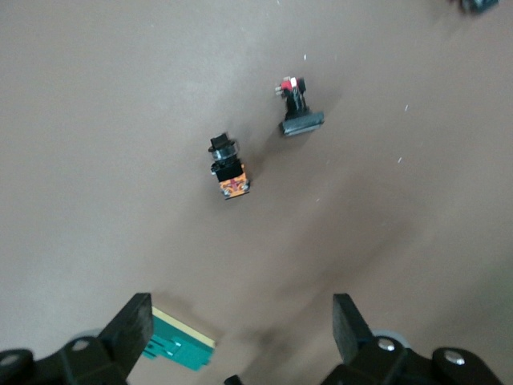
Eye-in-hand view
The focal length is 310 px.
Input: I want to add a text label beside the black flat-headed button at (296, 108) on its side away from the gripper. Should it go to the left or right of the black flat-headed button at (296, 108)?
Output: right
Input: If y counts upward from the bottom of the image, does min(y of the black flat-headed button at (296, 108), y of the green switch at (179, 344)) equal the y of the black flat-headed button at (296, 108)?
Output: no
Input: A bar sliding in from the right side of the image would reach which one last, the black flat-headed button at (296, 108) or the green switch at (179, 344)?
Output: the green switch
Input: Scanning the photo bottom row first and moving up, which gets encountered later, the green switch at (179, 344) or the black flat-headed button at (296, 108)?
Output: the black flat-headed button
